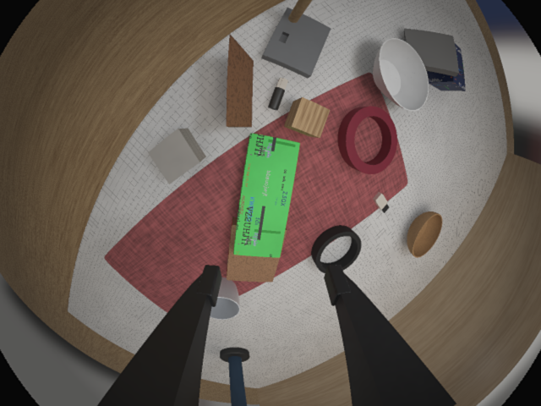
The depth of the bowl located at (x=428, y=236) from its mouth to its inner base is 4 centimeters.
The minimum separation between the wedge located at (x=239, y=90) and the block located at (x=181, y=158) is 5 centimeters.
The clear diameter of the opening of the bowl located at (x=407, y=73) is 11 centimeters.
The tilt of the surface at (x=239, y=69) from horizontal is 70 degrees.
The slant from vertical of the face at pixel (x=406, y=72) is 34 degrees.
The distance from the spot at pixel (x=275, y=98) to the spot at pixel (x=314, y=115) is 5 centimeters.
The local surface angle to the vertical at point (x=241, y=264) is 90 degrees.
